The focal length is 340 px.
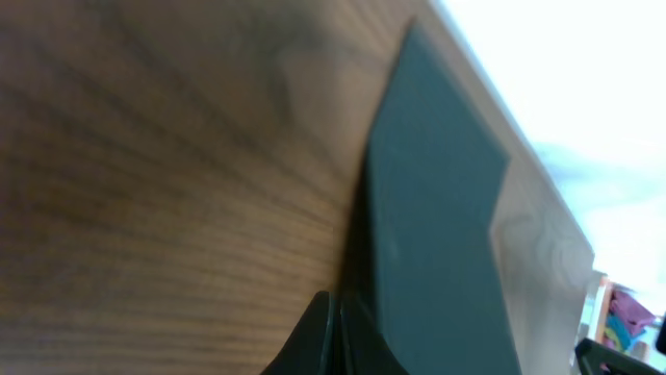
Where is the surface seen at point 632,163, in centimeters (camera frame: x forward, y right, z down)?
(38.9, 34.6, -2.9)

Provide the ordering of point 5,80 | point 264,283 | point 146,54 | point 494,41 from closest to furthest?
1. point 5,80
2. point 146,54
3. point 264,283
4. point 494,41

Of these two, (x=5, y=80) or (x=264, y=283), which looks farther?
(x=264, y=283)

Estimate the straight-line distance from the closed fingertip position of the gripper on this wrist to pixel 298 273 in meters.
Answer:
0.076

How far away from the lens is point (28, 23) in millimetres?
90

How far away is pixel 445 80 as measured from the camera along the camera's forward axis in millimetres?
240

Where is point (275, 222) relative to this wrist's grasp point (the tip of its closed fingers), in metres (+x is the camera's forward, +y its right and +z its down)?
(0.060, -0.027, -0.018)

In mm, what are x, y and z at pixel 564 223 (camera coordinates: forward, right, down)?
(560, 383, 59)

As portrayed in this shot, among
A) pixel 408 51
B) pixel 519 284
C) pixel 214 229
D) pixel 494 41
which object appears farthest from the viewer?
pixel 519 284

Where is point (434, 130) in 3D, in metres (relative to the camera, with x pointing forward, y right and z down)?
(0.237, 0.070, -0.040)

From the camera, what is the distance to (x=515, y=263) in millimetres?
407

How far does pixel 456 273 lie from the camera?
0.288 m

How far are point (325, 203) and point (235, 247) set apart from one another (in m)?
0.052

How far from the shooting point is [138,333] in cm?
12.0

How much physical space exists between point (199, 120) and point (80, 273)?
0.063 m

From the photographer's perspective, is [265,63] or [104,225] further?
[265,63]

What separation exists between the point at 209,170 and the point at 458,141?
0.198 metres

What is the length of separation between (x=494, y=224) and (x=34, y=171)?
351mm

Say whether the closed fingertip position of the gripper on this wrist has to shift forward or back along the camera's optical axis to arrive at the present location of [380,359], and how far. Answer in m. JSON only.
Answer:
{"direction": "back", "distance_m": 0.036}

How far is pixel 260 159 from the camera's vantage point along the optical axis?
0.145m

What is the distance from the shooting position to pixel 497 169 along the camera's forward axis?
32.7 cm

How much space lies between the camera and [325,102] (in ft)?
0.544

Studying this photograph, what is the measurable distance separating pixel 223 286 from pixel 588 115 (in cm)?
36.9

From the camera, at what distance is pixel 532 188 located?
41.2 cm

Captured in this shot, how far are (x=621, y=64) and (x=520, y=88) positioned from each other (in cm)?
7.3

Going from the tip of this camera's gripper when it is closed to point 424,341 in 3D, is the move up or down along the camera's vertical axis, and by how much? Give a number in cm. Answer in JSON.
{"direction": "down", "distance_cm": 8.0}

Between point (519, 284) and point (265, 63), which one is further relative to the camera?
point (519, 284)
